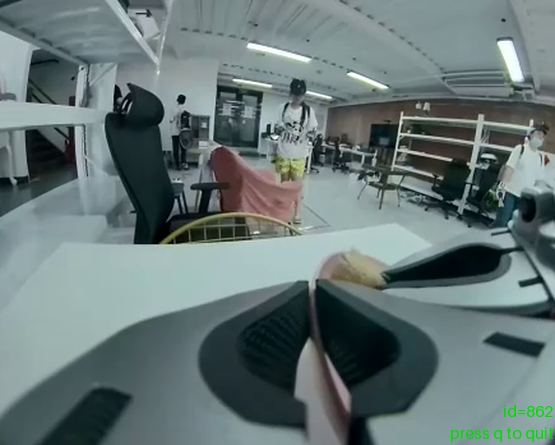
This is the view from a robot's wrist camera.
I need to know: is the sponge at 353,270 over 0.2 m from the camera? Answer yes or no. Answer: no
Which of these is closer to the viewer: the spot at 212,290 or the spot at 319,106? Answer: the spot at 212,290
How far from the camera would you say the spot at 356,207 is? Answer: 2.86 m
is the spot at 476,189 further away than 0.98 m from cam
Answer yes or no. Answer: yes
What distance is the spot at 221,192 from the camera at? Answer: 1.54 m
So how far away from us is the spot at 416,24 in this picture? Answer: 1.35 m
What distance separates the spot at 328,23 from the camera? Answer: 1.93 m
